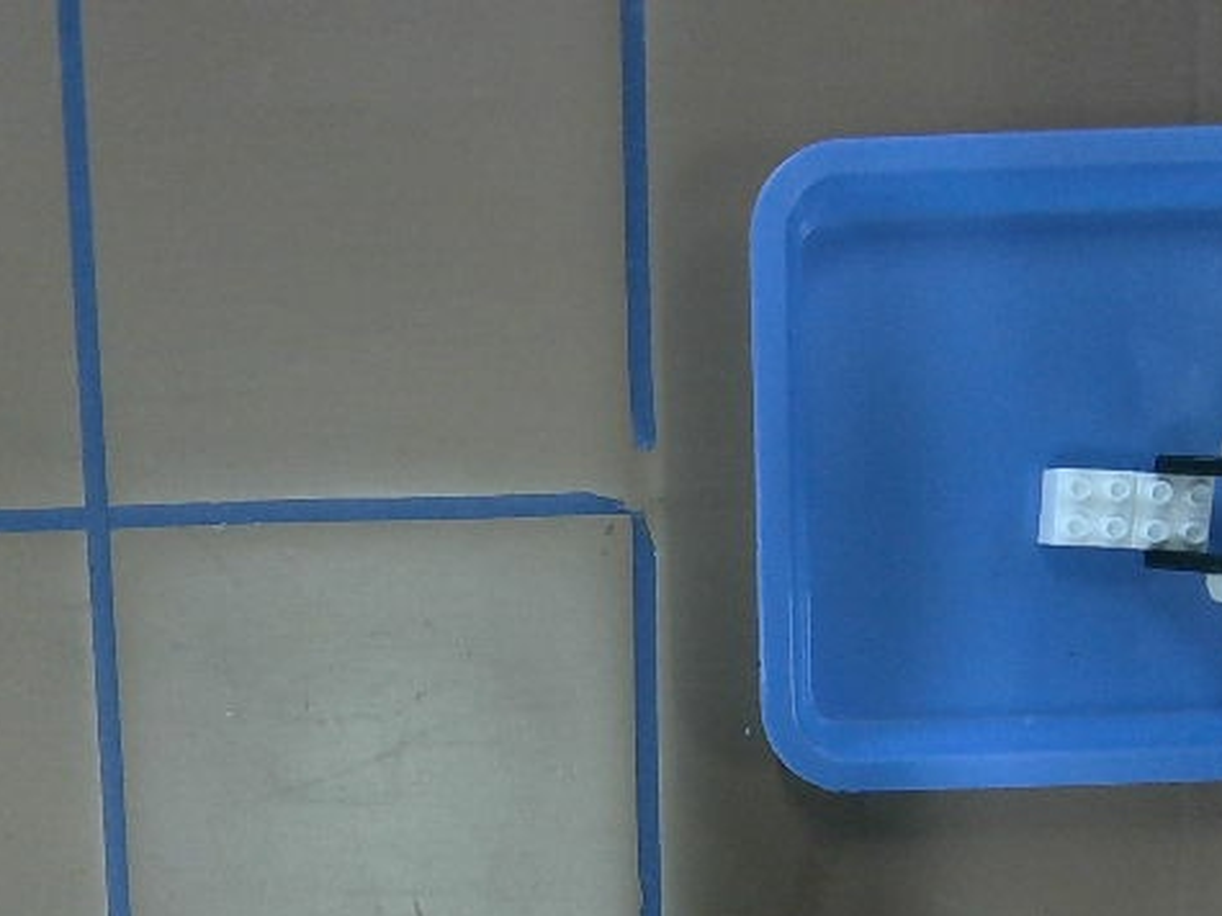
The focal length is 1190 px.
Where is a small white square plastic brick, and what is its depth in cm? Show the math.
Location: (1097, 508)
Endpoints: (1042, 505), (1209, 516)
Size in the image = √((1209 - 1042)² + (516 - 505)²) = 167 px
Real size ≈ 6.9 cm
Depth = focal length · real size / size in the image = 1190 · 6.9 / 167 = 49.2 cm
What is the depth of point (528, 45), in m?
0.51
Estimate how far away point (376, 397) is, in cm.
52.1
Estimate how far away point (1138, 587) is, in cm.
52.1
